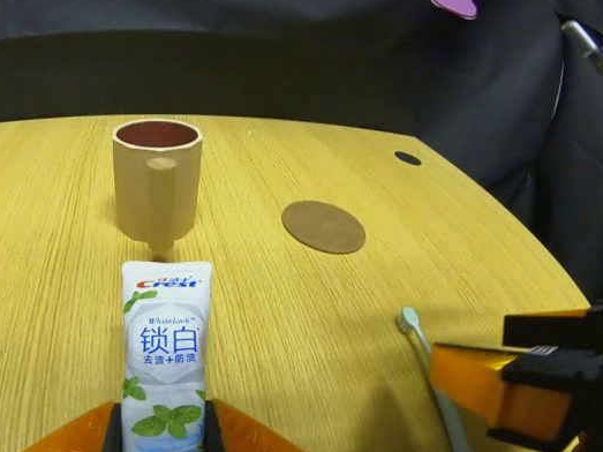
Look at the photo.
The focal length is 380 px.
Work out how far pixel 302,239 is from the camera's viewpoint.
35.4 centimetres.
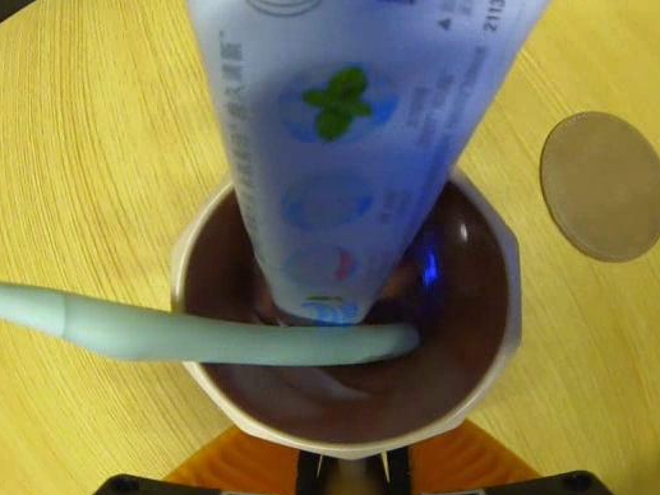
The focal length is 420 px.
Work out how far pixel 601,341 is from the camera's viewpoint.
28.1 centimetres.
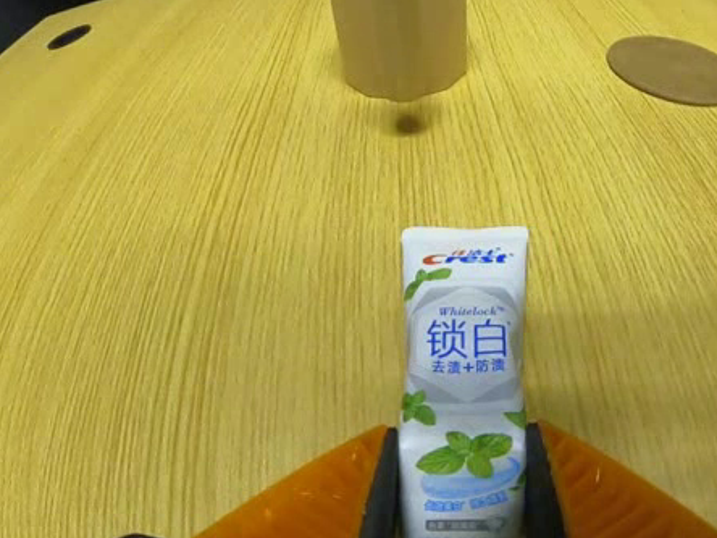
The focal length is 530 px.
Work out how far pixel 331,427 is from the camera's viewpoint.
16.2 centimetres.
